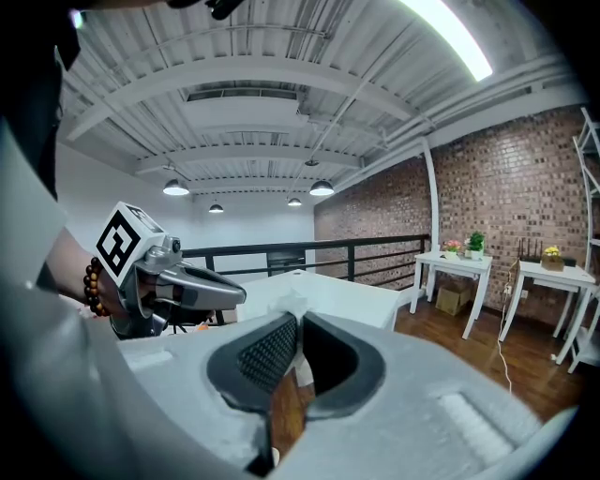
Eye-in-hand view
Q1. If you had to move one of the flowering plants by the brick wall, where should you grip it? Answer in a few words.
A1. By its pot, keeping it upright

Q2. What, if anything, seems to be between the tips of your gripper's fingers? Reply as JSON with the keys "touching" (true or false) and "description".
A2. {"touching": true, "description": "something pale and whitish, not clearly identifiable"}

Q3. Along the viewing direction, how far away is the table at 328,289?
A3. It's roughly 0.77 meters from the lens.

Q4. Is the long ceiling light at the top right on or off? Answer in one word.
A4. On

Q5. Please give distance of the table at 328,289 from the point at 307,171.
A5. Estimated: 4.28 meters.

